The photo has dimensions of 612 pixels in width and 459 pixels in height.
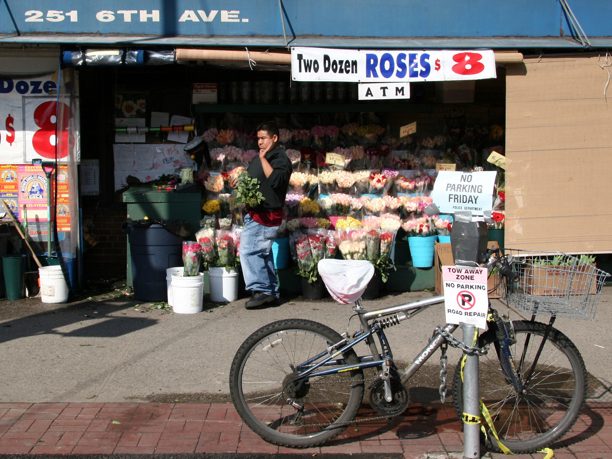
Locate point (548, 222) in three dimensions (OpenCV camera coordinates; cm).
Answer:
(280, -9, 760)

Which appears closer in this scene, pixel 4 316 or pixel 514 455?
pixel 514 455

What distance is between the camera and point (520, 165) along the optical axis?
7535 mm

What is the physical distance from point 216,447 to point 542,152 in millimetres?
5343

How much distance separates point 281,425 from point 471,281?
154cm

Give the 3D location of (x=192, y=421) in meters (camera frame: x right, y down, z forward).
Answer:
(-0.76, 1.29, 4.30)

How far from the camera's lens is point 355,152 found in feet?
27.2

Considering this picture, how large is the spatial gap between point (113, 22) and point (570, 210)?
18.7 ft

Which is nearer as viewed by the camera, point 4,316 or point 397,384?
point 397,384

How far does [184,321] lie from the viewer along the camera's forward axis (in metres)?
6.52

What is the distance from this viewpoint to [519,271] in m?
3.74

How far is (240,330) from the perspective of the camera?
624 centimetres

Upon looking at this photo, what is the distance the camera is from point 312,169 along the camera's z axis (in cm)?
820

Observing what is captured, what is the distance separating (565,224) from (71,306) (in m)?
5.71

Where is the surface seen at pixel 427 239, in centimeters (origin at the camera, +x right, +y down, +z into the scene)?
(143, 12, 771)

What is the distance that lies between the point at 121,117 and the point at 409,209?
12.8 ft

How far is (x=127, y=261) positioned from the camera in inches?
320

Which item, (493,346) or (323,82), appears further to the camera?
(323,82)

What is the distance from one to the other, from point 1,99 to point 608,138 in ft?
23.4

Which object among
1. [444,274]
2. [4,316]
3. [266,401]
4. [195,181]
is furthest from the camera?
[195,181]

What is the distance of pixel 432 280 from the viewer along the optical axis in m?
7.86

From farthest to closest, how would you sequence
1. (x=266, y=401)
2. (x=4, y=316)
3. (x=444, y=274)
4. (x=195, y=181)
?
(x=195, y=181) → (x=4, y=316) → (x=266, y=401) → (x=444, y=274)

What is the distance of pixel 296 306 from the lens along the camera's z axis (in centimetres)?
713
